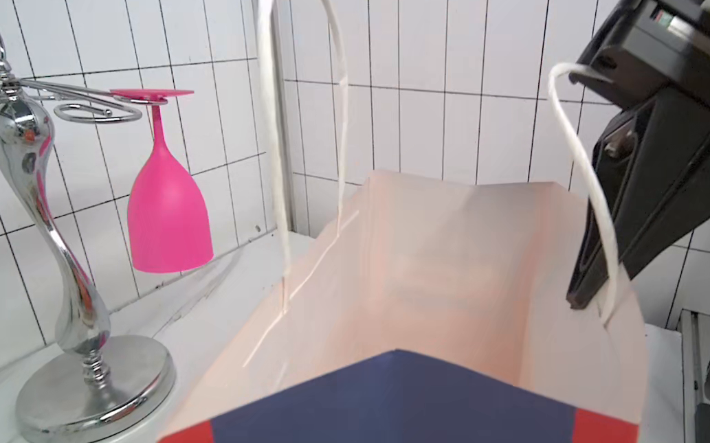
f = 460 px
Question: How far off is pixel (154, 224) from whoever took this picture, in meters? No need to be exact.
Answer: 0.47 m

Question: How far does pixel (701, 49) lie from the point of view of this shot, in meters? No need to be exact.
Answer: 0.15 m

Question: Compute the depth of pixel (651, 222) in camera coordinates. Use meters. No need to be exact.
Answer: 0.16 m

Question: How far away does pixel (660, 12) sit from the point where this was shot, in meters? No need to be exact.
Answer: 0.16 m

